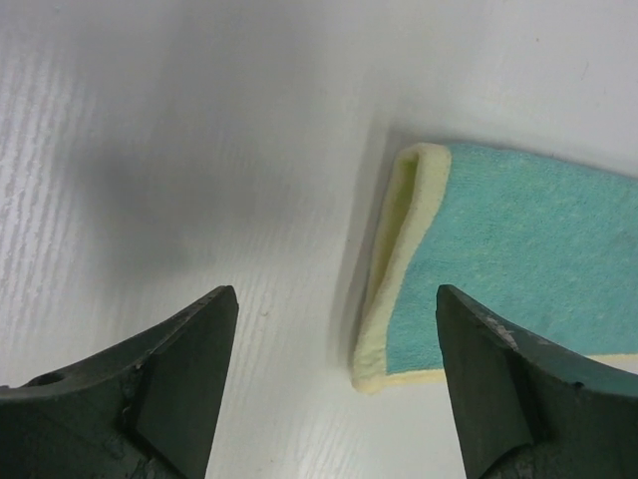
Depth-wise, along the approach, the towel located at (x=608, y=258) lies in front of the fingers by 0.081m.
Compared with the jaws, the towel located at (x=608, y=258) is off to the right.
